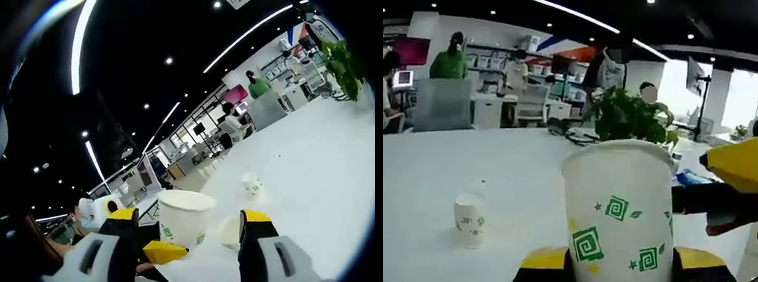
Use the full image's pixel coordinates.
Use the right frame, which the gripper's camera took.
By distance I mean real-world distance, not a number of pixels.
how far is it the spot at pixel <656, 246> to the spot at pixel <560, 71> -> 165.1 inches
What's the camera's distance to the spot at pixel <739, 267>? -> 10.2 inches
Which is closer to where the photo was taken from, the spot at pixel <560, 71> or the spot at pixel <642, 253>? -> the spot at pixel <642, 253>
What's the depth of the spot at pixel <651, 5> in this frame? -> 127.8 inches
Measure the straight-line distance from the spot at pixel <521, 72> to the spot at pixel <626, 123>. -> 145.4 inches
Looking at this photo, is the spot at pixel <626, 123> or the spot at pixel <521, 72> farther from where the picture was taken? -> the spot at pixel <521, 72>
